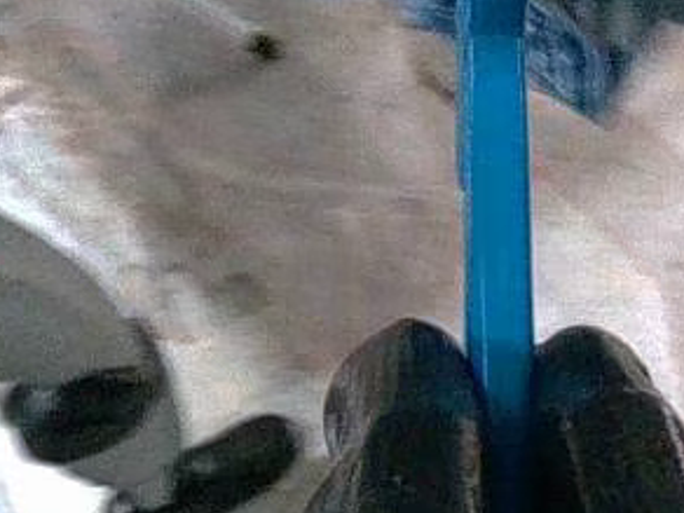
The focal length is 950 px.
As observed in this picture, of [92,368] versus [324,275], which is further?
[324,275]

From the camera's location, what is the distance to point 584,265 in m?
0.92

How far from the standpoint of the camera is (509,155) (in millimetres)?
95

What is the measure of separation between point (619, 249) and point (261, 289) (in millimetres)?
358

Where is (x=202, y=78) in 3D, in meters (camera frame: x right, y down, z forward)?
(-0.153, -0.196, 1.104)

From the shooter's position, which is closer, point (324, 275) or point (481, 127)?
point (481, 127)

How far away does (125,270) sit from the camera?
3.298 feet

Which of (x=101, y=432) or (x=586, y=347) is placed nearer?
(x=586, y=347)

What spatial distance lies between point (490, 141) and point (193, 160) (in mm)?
976

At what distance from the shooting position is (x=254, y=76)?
1.09 metres

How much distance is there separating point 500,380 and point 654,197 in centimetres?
90.9

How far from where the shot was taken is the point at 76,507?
2.985ft

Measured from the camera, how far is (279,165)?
3.383ft

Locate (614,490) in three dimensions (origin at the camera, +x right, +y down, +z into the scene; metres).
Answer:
(0.019, 0.016, 0.064)

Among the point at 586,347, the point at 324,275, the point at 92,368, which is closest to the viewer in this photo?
the point at 586,347

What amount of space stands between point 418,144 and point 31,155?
42.6cm

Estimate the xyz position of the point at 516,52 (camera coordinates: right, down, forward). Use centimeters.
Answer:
(1.8, -2.1, 10.0)

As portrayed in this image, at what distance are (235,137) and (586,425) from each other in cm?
100.4

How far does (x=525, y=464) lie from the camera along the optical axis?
0.08 meters

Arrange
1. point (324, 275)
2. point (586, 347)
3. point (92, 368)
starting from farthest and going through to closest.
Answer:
point (324, 275)
point (92, 368)
point (586, 347)

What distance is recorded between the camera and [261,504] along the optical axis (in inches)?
34.06

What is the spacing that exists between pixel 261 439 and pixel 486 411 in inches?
31.53

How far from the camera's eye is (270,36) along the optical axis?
1.11 metres
